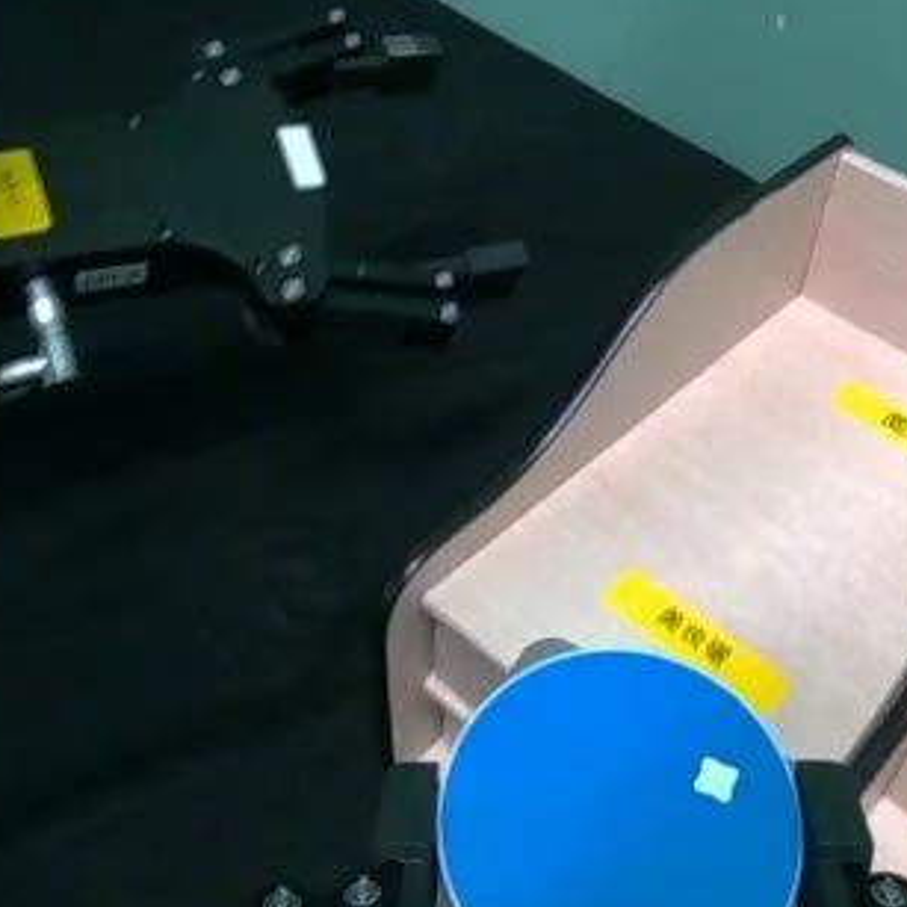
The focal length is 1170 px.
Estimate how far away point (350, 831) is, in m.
0.326
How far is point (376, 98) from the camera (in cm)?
60.8
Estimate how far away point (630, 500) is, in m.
0.312
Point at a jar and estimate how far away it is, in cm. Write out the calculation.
Position in the image: (624, 831)
Endpoints: (438, 847), (802, 847)
Apparent span = 802 - 438 = 364 px
Actual span ~ 4.7 cm
Depth = focal length * actual span / apparent span = 1170 * 4.7 / 364 = 15.1 cm
